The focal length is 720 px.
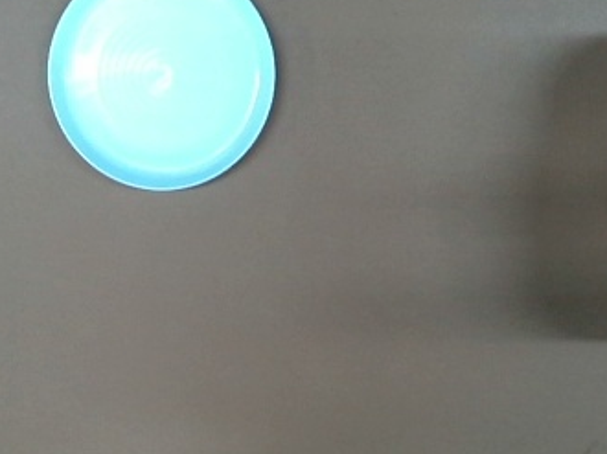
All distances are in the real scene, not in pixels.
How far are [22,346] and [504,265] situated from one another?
1.412ft

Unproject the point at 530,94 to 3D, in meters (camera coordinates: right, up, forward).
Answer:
(0.185, 0.109, 0.613)

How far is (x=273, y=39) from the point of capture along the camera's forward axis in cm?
59.0

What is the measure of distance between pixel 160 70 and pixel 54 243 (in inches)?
6.93

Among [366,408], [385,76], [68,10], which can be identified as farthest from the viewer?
[366,408]

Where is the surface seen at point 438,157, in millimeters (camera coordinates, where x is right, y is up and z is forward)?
(111, 58, 615)

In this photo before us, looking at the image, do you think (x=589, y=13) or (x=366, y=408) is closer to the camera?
(x=589, y=13)

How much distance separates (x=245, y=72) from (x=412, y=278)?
226 millimetres

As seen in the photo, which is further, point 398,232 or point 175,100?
point 398,232

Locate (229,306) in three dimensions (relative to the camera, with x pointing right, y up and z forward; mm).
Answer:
(-66, -70, 624)

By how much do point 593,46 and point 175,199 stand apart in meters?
0.364

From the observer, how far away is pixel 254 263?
2.031 ft

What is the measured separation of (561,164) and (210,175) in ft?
0.964

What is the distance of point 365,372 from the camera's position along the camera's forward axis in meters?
0.642

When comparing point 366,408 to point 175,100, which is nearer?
point 175,100

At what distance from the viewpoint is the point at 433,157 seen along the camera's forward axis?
0.615m

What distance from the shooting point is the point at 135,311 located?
0.619m

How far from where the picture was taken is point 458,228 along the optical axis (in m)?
0.627

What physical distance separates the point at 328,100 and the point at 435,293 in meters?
0.190

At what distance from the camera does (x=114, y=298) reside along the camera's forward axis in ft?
2.019

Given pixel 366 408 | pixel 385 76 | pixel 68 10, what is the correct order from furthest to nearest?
pixel 366 408 → pixel 385 76 → pixel 68 10

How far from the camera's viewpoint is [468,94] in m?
0.609

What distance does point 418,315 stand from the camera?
636mm
